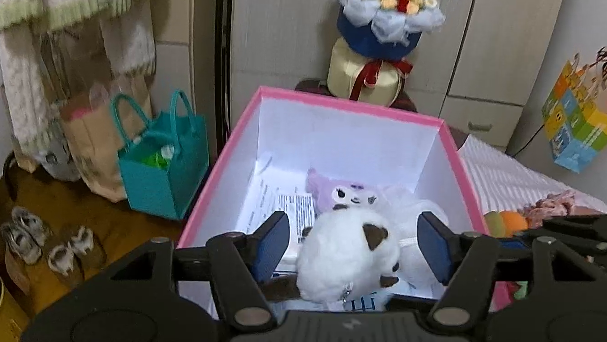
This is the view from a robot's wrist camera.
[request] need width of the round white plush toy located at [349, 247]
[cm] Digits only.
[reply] 7.8
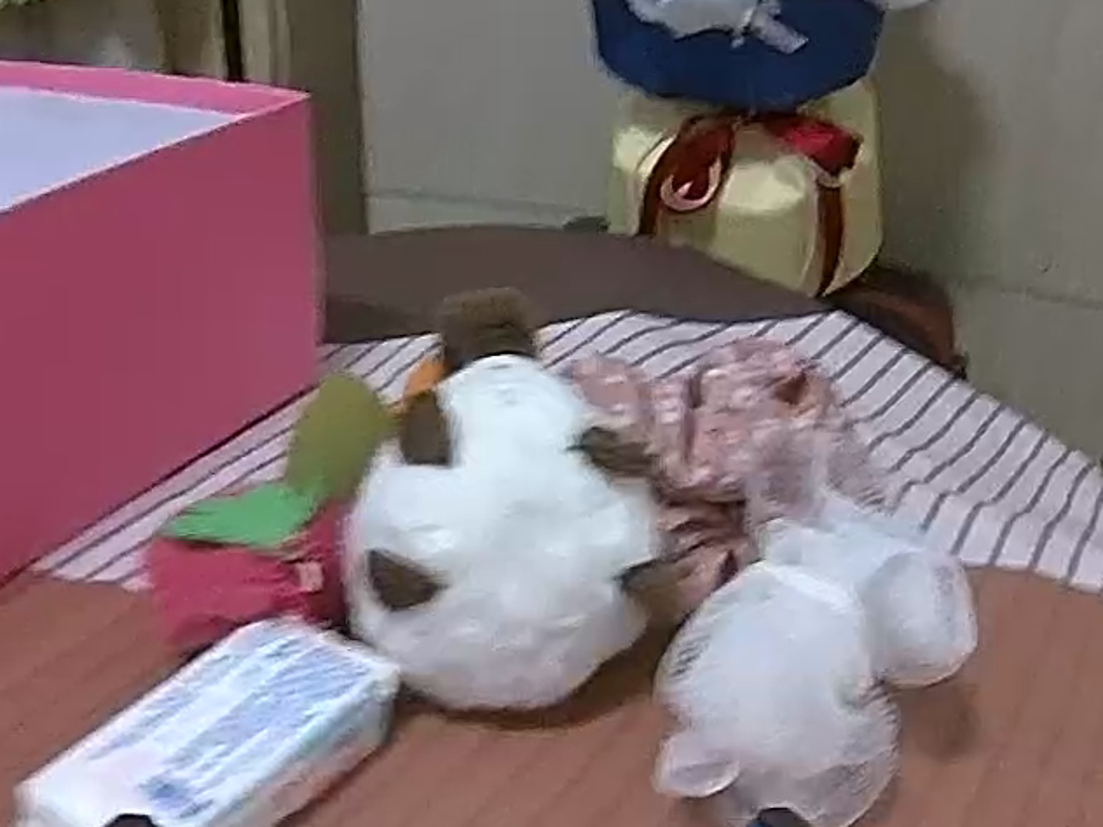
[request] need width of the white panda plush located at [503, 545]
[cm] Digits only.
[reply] 7.6
